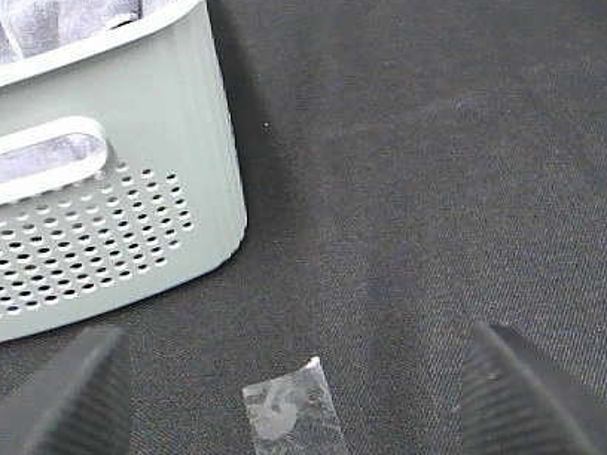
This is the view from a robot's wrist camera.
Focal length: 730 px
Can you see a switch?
Nope.
dist the spot at (x=232, y=400) to the grey perforated basket @ (x=45, y=247)?
About 12.6 cm.
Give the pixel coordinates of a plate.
Not found.
i need the depth for the spot at (x=143, y=27)
About 28.8 cm.
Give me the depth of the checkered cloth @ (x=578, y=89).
Not in this picture.
